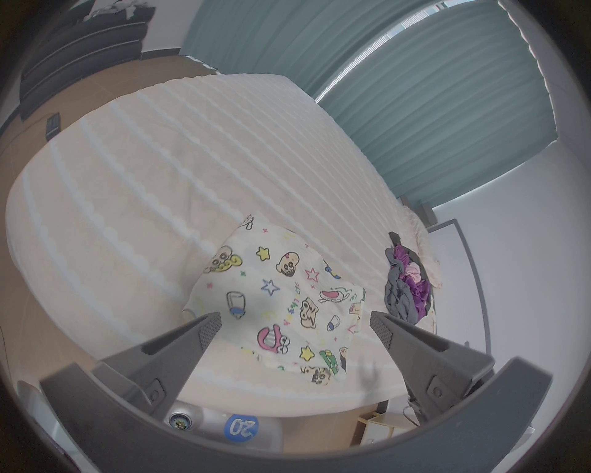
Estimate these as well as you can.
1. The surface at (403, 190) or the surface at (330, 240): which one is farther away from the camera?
surface at (403, 190)
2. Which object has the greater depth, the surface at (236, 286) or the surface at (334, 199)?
surface at (334, 199)
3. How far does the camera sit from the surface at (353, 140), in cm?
136.1
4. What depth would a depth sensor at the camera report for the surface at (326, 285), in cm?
26.7
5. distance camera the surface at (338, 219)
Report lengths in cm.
47.1
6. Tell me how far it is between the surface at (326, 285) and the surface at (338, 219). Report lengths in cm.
25.8
